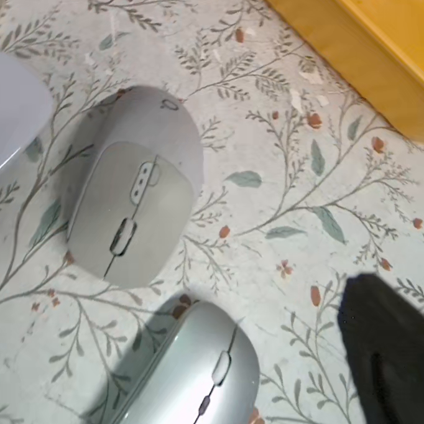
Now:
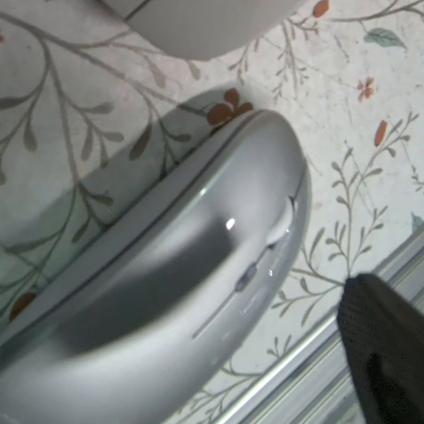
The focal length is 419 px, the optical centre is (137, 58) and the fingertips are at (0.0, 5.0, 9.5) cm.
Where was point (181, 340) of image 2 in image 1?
out of view
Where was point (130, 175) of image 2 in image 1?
[136, 360]
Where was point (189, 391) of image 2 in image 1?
out of view
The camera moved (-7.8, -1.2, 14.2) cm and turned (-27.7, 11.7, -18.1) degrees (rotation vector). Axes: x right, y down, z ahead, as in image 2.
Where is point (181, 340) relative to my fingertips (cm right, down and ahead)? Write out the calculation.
In image 1: out of view, so can't triangulate
Depth ~ 10.7 cm
Right of the camera ~ 1.1 cm
Down from the camera ~ 6.8 cm
From the fingertips = (right, down, depth) - fingertips = (1.1, 6.8, 10.7) - (0.0, 5.0, 9.5) = (1.1, 1.8, 1.2) cm
Would closing now pinch that exact spot? no
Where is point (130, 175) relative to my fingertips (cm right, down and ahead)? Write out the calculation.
In image 1: (136, 360)
Lens distortion: small
Corrected for the turn = (136, 360) rotated by (27.7, -11.7, 18.1) degrees = (5, 100)
Shift in x = 5 - 130 = -125 px
Pixels from centre = 5 - 137 = -132 px
Depth = (focal length * move right - pixels from centre * move ahead) / shift = (419 * (-7.8) - (-132) * 14.2) / (-125) = (-3268.2 - (-1874.4)) / (-125) = -1393.8 / (-125) = 11.2 cm
Right of the camera ~ -0.2 cm
Down from the camera ~ 2.9 cm
From the fingertips = (right, down, depth) - fingertips = (-0.2, 2.9, 11.2) - (0.0, 5.0, 9.5) = (-0.2, -2.1, 1.7) cm
Would closing now pinch that exact spot? no
